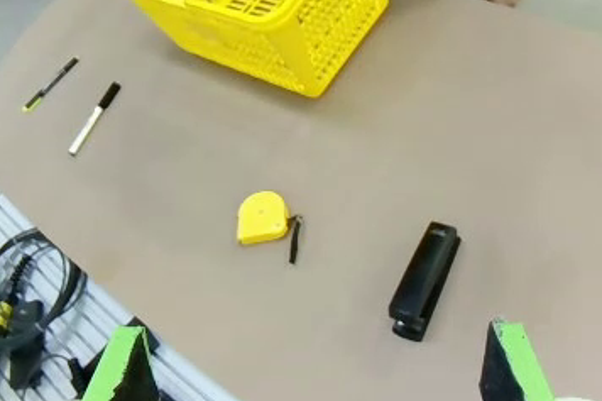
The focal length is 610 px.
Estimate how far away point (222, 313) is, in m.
0.677
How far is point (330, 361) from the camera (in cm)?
60.9
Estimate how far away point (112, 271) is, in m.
0.758
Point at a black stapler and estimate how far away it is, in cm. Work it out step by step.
Position in the image: (415, 300)
Edges: (400, 336), (444, 226)
Size in pixels = sqrt((444 - 400)**2 + (336 - 226)**2) = 118 px
True size ~ 11.9 cm
Depth = focal length * true size / size in pixels = 610 * 11.9 / 118 = 61.5 cm
